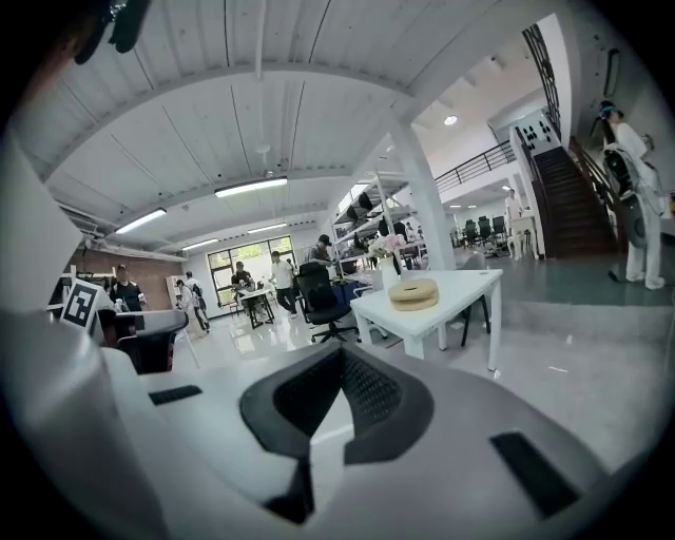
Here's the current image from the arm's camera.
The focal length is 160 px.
Depth reading at the point at <427, 274>? In metres, please. Tell me briefly. -> Looks like 1.18 meters.
closer to camera: the point at <294, 325> or the point at <254, 345>? Answer in a sentence. -> It looks like the point at <254, 345> is nearer.
how much farther is the point at <292, 200> compared to the point at <477, 339>
In metres, please. Tell me briefly. -> Approximately 2.72 meters.
The point at <287, 239> nearer to the lens than the point at <237, 323>? Answer yes or no. -> No.
How far is the point at <294, 325> from the point at <237, 323>? In metres, please. Tell me briefly. -> Around 2.17 meters.
Distance from the point at <477, 339> to the point at <287, 239>? In metres, please. Tell me briefly. -> Around 5.22 meters, point to point.
